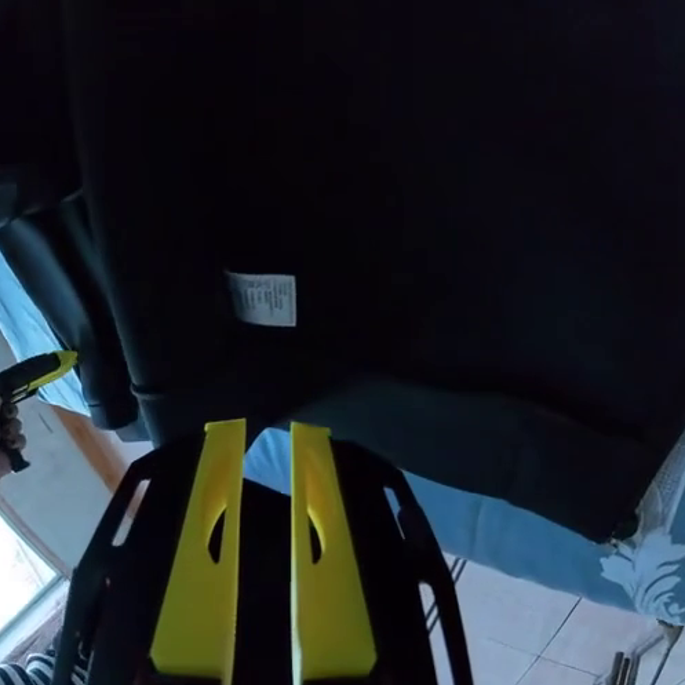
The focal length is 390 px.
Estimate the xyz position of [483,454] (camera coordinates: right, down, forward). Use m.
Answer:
(0.089, 0.065, 0.229)

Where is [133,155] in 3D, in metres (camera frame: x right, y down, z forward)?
(-0.108, -0.110, 0.186)

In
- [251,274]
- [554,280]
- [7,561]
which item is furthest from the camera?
[7,561]

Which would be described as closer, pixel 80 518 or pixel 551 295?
pixel 551 295

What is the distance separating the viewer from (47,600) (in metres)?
2.150

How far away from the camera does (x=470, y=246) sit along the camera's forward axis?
18.5cm

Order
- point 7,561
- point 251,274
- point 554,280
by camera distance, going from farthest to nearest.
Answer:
point 7,561 → point 251,274 → point 554,280

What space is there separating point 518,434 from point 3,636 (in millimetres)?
4077

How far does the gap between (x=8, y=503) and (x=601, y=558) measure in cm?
326.1

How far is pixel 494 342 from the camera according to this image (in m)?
0.200

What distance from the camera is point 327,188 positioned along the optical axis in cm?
20.9

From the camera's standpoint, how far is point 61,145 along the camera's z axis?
0.724 feet

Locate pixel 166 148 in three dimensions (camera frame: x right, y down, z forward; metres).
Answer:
(-0.093, -0.115, 0.197)

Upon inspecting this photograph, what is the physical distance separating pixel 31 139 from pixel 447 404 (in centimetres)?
32.0

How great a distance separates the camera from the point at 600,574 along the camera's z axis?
0.211m

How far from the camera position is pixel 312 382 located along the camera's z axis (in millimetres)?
281

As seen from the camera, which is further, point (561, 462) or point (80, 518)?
point (80, 518)

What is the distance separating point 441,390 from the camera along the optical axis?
229 millimetres

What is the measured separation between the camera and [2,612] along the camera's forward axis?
183.8cm

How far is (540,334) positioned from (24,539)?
11.245 ft

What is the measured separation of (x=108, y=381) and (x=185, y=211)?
0.319 meters

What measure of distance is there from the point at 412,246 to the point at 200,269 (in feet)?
0.437
